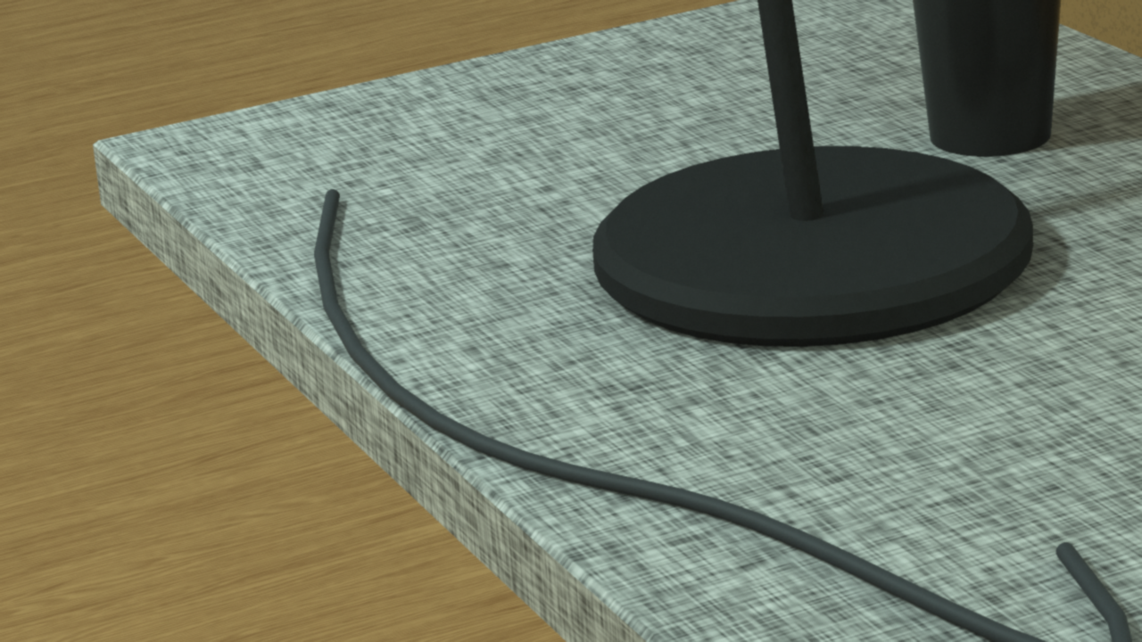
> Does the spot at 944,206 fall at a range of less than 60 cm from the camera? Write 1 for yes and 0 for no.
0
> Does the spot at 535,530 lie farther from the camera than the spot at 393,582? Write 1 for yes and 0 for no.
0
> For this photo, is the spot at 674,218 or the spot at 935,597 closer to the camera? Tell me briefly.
the spot at 935,597
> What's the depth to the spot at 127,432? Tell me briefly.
283.9 cm from the camera.
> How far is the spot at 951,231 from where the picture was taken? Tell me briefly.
114.9 cm.
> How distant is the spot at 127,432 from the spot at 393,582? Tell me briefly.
I get 39.4 cm.
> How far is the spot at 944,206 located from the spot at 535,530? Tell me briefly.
About 24.3 cm.
